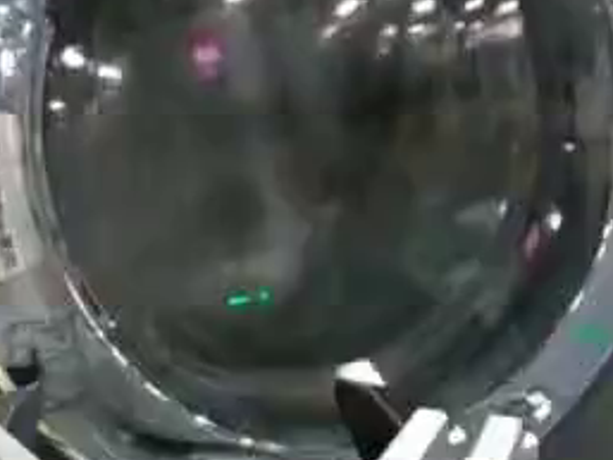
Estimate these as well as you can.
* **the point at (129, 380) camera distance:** 469 mm.
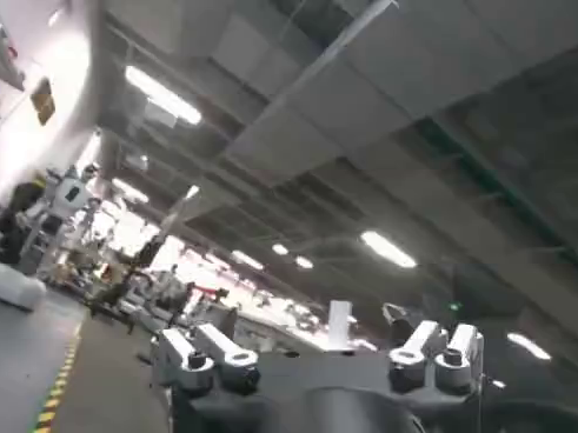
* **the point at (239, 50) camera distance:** 5135 mm.
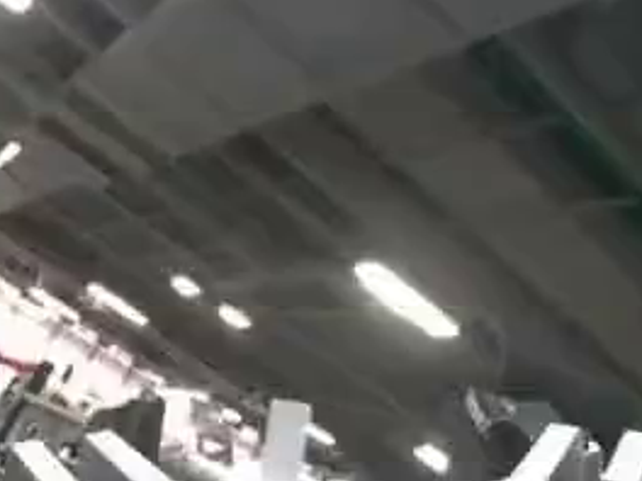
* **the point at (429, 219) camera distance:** 6887 mm.
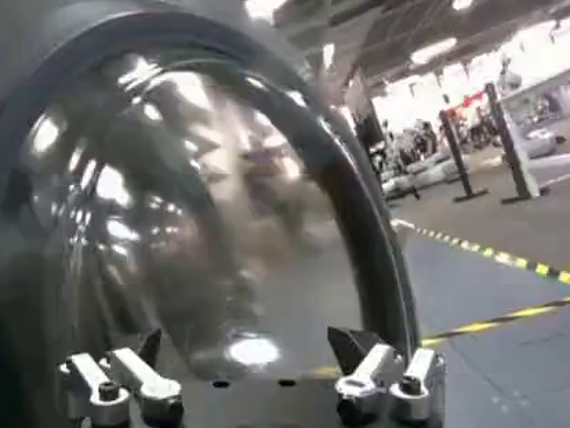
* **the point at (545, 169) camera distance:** 4337 mm.
